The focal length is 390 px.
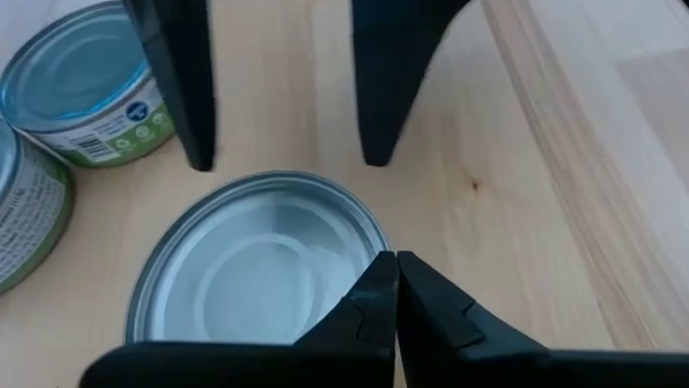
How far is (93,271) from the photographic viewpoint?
0.171m

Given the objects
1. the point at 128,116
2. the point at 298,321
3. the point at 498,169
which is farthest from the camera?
the point at 128,116

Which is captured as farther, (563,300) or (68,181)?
(68,181)

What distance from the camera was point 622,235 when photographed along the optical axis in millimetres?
136

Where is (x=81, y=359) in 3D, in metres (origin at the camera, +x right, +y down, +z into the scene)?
(-0.102, 0.065, 0.152)

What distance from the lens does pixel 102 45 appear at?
7.74 inches

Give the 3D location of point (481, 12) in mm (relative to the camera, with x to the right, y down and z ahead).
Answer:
(72, -95, 203)

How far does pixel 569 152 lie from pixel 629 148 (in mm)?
23

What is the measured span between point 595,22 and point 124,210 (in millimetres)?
243

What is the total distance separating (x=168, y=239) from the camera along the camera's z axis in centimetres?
12.9

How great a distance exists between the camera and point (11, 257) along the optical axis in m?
0.166

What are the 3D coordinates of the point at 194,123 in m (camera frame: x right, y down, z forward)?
(-0.039, -0.018, 0.104)

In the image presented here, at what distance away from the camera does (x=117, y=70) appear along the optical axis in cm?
18.5

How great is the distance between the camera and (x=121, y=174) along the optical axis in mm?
195

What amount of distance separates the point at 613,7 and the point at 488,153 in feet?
0.352

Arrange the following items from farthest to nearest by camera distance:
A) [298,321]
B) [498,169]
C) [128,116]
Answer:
1. [128,116]
2. [498,169]
3. [298,321]

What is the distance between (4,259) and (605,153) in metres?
0.250

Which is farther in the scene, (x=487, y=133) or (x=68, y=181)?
(x=68, y=181)

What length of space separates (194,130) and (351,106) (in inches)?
3.86

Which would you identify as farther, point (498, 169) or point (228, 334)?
point (498, 169)

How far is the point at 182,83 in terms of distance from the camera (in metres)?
0.099

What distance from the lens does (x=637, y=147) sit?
15.1 centimetres

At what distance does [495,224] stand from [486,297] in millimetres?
28
